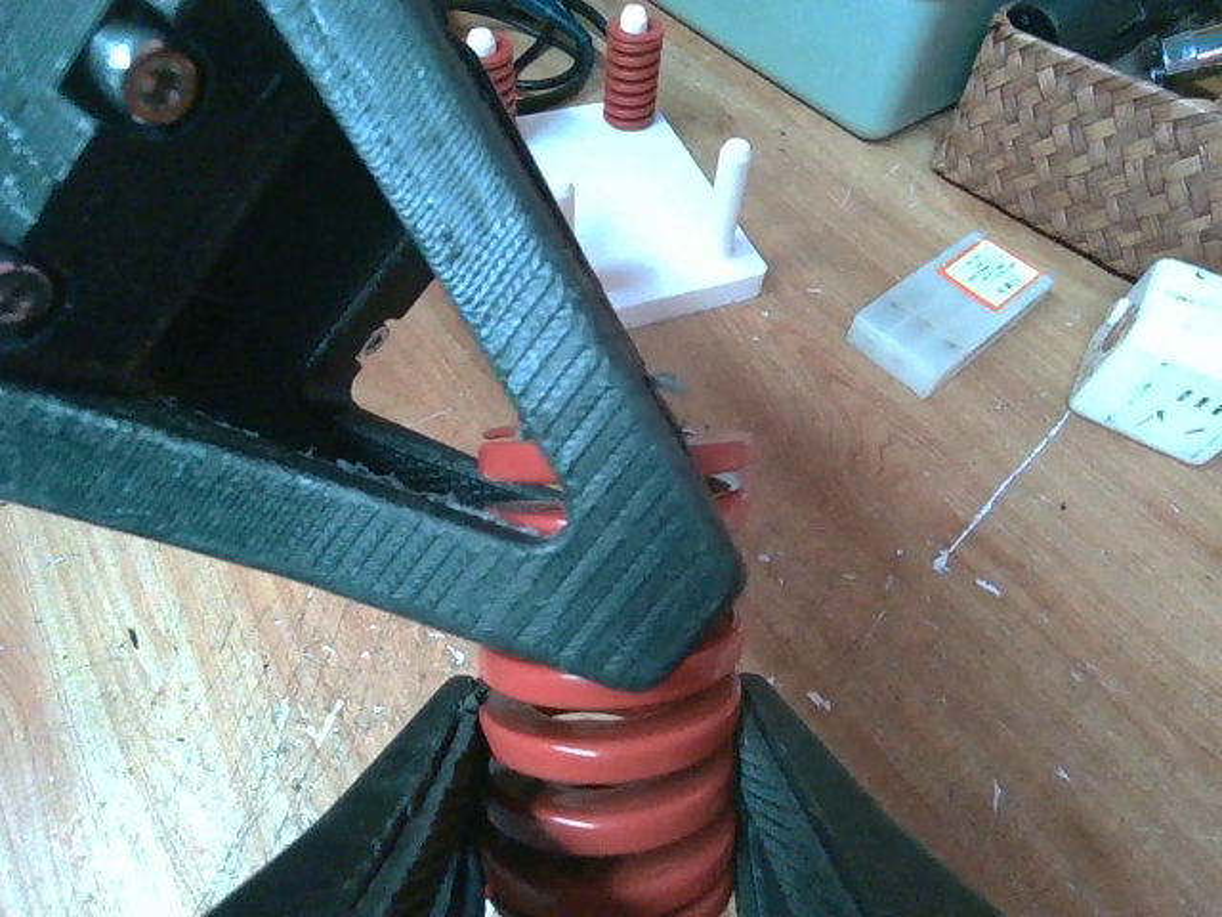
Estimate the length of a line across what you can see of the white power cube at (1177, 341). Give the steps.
Actual size ≈ 7.3 cm
Opposite edges: (1138, 441), (1206, 271)
Size in the image = √((1206 - 1138)² + (441 - 271)²) = 183 px
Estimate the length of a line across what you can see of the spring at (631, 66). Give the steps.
Actual size ≈ 2.8 cm
Opposite edges: (605, 65), (658, 68)
Size in the image = √((658 - 605)² + (68 - 65)²) = 53 px
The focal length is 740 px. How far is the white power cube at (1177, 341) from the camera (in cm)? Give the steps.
Depth = focal length × actual size / size in the image = 740 × 7.3 / 183 = 29.5 cm
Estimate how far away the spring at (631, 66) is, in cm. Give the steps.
Depth = focal length × actual size / size in the image = 740 × 2.8 / 53 = 39.1 cm
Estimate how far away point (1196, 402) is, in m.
0.292
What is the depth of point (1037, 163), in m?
0.374
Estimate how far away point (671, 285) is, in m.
0.348
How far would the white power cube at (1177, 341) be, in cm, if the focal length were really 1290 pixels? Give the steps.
Depth = focal length × actual size / size in the image = 1290 × 7.3 / 183 = 51.5 cm
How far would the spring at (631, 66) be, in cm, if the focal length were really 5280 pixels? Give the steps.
Depth = focal length × actual size / size in the image = 5280 × 2.8 / 53 = 278.9 cm
